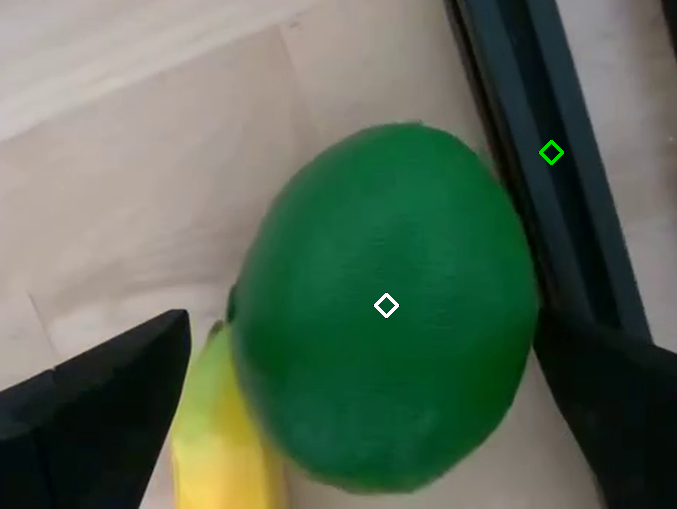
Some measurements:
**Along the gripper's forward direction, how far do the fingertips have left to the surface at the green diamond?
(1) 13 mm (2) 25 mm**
2

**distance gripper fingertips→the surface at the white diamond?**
22 mm

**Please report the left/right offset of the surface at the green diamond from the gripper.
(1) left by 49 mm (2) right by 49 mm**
2

